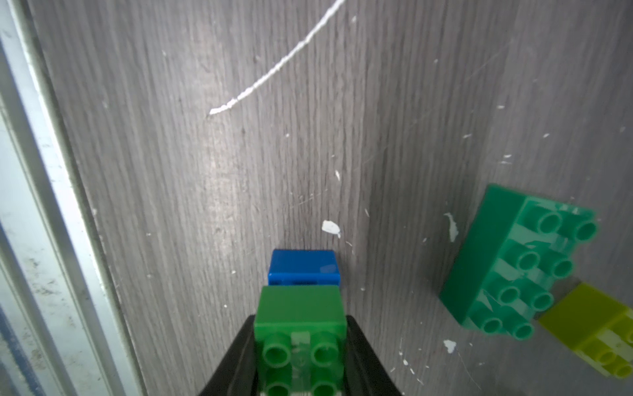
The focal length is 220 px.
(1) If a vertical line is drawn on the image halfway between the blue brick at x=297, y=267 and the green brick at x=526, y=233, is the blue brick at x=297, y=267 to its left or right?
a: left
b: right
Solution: a
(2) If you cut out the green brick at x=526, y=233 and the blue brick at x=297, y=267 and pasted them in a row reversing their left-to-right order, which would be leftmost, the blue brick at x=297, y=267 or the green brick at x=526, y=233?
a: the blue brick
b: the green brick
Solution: b
